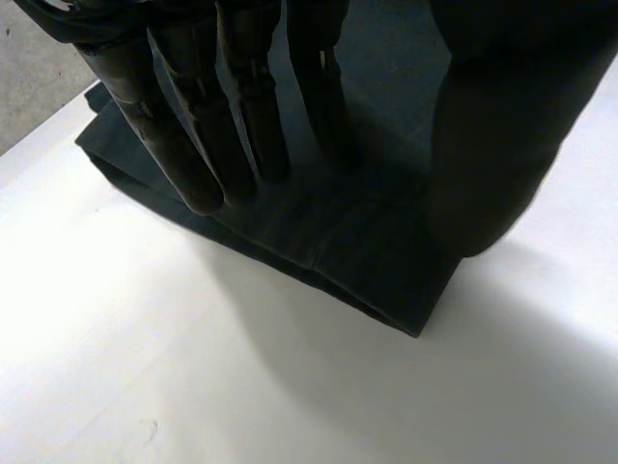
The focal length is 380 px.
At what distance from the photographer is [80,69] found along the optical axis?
0.531 meters
